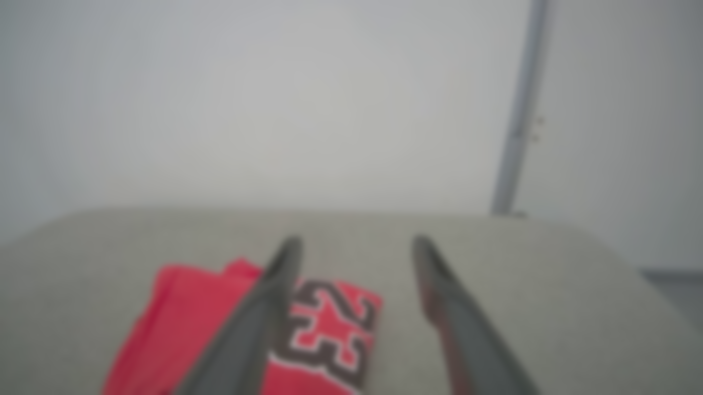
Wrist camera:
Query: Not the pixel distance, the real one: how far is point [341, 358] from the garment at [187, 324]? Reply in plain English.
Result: I'd say 138 mm.
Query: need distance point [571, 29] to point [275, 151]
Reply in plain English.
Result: They're about 618 mm apart.
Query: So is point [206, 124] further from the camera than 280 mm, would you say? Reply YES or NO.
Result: YES.
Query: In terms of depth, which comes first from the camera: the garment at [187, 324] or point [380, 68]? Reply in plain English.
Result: The garment at [187, 324] is the nearer one.
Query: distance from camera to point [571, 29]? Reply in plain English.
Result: It's about 466 mm away.
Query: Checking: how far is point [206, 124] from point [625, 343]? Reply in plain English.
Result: Estimated: 741 mm.
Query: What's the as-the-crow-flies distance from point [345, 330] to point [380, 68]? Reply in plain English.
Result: Looks like 471 mm.
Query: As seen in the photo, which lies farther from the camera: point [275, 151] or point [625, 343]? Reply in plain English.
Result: It would be point [275, 151].
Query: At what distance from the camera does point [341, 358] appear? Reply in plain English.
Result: Approximately 191 mm.
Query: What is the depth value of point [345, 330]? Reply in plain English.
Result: Estimated at 210 mm.
